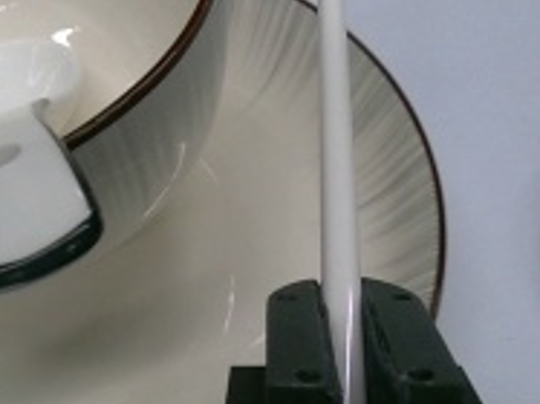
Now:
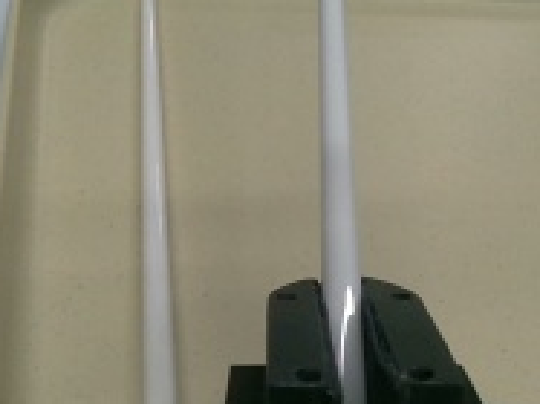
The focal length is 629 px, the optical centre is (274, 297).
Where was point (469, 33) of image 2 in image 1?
out of view
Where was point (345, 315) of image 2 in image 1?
moved
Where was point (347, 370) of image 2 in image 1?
moved
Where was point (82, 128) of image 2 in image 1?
out of view
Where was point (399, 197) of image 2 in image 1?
out of view
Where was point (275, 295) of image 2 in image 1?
on the gripper
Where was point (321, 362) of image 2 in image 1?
on the gripper
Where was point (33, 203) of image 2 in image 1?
out of view
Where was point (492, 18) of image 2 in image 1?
out of view
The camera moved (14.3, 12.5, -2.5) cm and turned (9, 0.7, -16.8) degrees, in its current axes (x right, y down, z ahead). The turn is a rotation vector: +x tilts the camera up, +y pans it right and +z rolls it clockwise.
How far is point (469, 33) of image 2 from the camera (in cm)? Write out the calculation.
Match in image 1: out of view, so can't triangulate
Estimated depth ≈ 21.7 cm
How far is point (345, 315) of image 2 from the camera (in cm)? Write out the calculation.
Match in image 1: it moved, so can't triangulate
Estimated depth ≈ 9.7 cm
